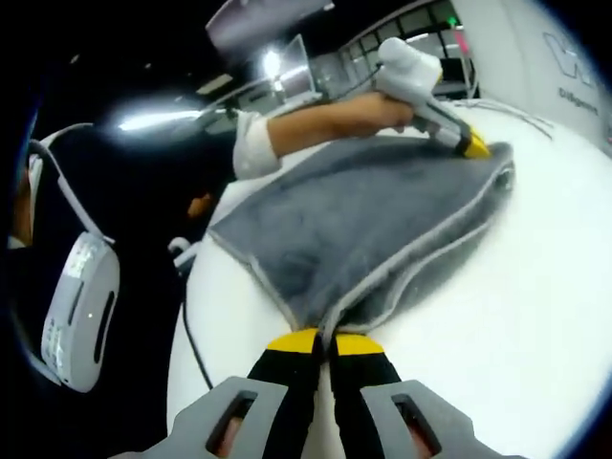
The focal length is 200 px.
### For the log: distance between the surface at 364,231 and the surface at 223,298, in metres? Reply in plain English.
In the real scene, the surface at 364,231 and the surface at 223,298 are separated by 0.159 metres, point to point.

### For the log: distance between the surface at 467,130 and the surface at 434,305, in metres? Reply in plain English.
In the real scene, the surface at 467,130 and the surface at 434,305 are separated by 0.235 metres, point to point.

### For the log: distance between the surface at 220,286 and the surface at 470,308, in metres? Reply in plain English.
In the real scene, the surface at 220,286 and the surface at 470,308 are separated by 0.240 metres, point to point.

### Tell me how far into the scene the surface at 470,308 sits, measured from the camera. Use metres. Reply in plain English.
The depth of the surface at 470,308 is 0.099 metres.

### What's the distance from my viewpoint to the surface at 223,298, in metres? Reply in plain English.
The z-distance from the camera to the surface at 223,298 is 0.192 metres.

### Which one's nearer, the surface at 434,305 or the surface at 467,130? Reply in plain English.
In the comparison between the surface at 434,305 and the surface at 467,130, the closer to the camera is the surface at 434,305.

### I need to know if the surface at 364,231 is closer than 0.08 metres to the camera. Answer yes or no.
No.

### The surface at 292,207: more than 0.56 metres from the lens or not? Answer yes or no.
No.

